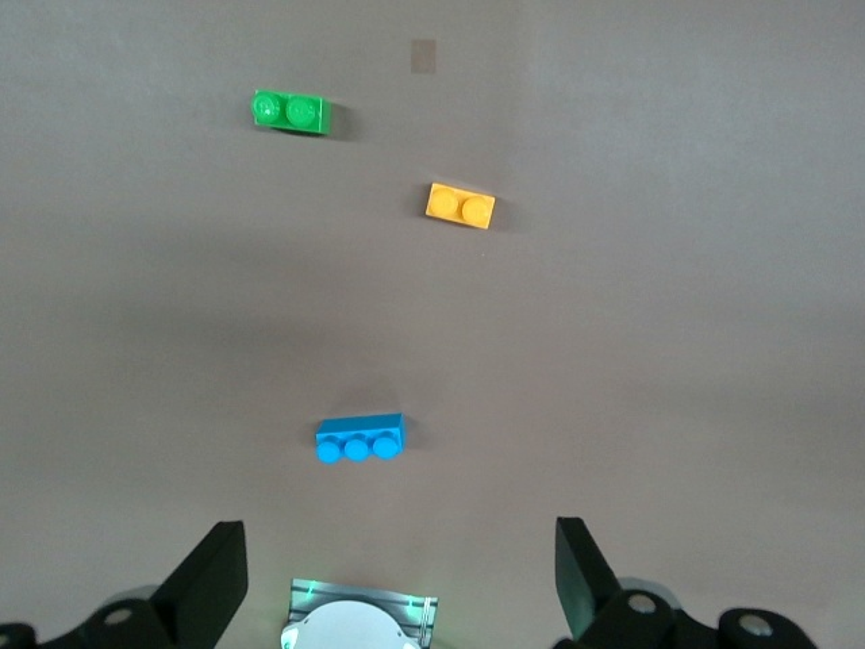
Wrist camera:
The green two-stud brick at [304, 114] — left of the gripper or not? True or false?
True

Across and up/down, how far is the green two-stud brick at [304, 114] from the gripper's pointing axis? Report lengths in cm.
Left 11.0 centimetres and up 23.0 centimetres

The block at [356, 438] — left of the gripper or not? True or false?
True

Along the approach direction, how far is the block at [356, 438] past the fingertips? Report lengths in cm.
Approximately 41.0 centimetres

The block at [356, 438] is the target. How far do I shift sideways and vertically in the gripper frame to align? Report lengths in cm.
Left 8.0 centimetres and down 9.4 centimetres

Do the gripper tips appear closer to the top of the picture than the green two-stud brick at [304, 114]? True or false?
False

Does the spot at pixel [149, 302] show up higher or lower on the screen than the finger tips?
Higher

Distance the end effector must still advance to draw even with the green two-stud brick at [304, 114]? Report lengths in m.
Approximately 0.328 metres

